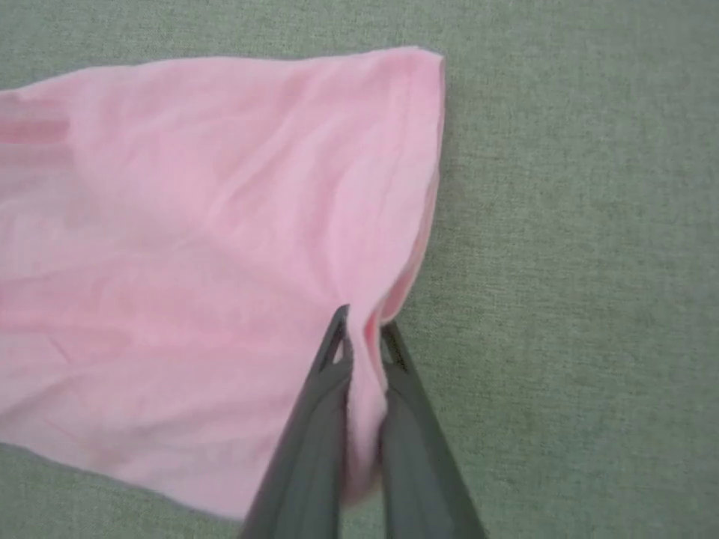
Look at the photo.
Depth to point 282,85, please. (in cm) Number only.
13.8
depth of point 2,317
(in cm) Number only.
13.7
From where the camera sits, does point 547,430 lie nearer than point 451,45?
Yes
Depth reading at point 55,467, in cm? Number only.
13.7
